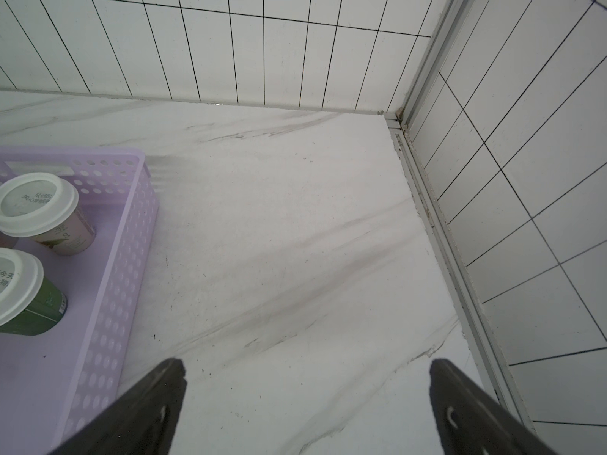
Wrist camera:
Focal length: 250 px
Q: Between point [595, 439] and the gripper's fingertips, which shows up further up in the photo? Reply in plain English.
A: The gripper's fingertips are further up in the photo.
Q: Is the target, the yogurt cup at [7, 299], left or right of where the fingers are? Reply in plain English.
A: Relative to the gripper, the yogurt cup at [7, 299] is on the left.
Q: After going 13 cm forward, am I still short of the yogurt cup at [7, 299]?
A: Nope.
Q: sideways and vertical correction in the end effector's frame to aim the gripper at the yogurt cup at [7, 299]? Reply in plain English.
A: Aligning the claw with the yogurt cup at [7, 299] in the gripper's own frame takes 25.6 cm left and 5.9 cm down.
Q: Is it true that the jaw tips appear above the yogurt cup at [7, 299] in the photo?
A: Nope.
